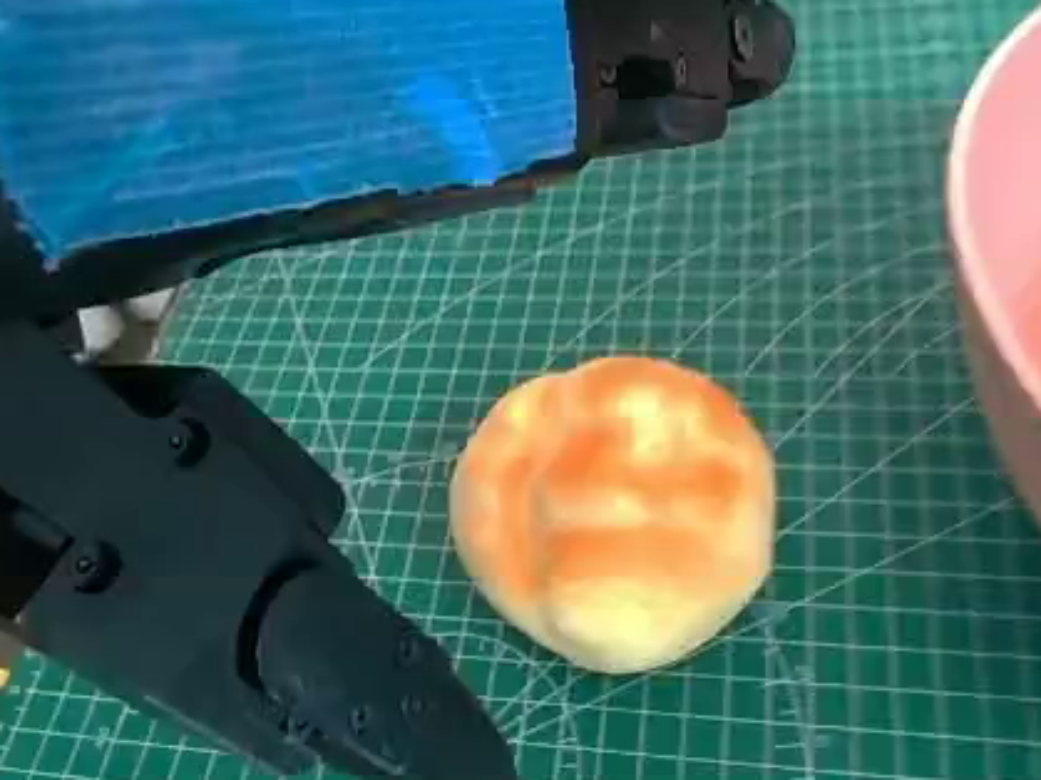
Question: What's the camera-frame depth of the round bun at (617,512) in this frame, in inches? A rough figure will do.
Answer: Relative to the camera, the round bun at (617,512) sits at a depth of 8 in.

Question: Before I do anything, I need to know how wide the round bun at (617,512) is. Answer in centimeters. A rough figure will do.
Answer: The physical width of the round bun at (617,512) comes out to 8 cm.

